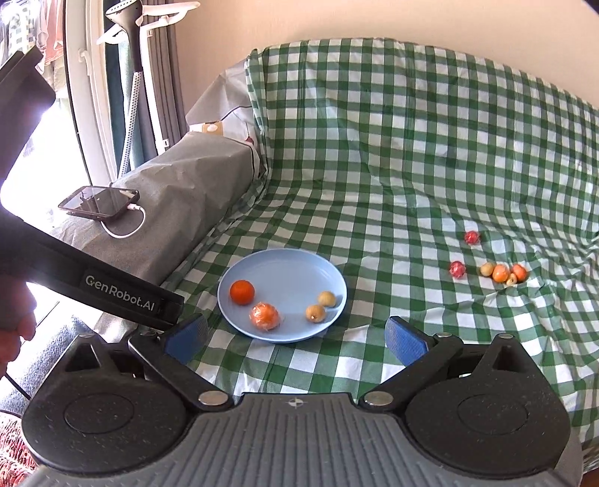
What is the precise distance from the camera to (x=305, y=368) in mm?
336

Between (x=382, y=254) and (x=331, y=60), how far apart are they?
1.724 feet

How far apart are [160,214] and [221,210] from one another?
6.60 inches

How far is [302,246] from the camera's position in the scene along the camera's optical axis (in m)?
0.539

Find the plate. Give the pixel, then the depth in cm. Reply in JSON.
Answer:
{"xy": [285, 269], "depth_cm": 47.1}

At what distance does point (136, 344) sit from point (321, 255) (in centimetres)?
45.5

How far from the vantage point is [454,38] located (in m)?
0.563

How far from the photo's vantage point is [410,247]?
1.731ft

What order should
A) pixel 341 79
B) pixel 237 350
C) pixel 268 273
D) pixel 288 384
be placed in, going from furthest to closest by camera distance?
pixel 341 79
pixel 268 273
pixel 237 350
pixel 288 384

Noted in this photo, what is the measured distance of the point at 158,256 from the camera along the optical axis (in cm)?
37.6

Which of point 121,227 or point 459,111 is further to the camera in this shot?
point 459,111

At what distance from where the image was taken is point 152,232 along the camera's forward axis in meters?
0.382

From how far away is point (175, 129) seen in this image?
97.4cm

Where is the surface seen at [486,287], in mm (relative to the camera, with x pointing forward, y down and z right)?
(433, 67, 352)

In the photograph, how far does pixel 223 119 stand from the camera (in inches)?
29.38

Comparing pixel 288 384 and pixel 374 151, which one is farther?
pixel 374 151

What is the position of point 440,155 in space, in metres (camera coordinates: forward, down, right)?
(0.620, -0.246, 0.364)

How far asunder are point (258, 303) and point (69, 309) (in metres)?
0.280
